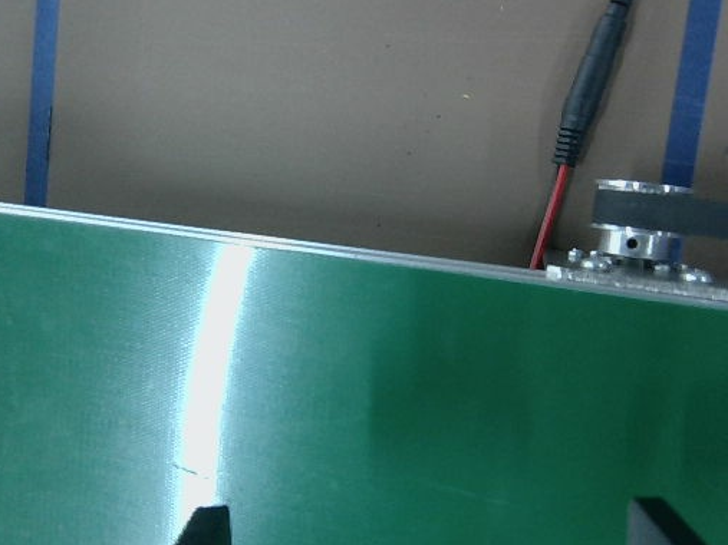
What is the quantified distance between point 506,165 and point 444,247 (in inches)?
1.43

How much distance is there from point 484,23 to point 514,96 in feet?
0.091

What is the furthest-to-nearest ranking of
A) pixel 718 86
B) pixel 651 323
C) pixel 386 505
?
pixel 718 86
pixel 386 505
pixel 651 323

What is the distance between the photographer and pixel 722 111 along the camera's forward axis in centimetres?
21.5

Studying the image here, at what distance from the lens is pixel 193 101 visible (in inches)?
10.11

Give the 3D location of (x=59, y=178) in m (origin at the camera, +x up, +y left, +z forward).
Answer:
(0.038, 0.124, 0.273)

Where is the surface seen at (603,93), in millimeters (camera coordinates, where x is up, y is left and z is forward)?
(61, -81, 222)

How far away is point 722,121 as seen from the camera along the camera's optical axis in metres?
0.216

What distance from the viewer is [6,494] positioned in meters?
0.214

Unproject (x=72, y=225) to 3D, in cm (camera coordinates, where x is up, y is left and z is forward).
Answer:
(1.4, 8.7, 19.9)

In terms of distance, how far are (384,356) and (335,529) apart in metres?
0.053

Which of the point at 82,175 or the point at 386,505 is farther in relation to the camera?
the point at 82,175

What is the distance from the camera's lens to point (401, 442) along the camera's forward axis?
184 mm

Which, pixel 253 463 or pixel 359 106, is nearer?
pixel 253 463

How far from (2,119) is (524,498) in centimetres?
24.9

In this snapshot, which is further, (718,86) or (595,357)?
(718,86)

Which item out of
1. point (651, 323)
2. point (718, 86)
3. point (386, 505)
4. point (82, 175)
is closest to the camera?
point (651, 323)

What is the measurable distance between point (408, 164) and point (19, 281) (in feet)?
0.438

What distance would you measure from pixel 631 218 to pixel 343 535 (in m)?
0.122

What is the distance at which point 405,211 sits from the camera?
0.795 feet

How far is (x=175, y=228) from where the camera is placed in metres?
0.196

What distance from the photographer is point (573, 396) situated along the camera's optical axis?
17.2cm

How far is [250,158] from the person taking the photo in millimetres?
254
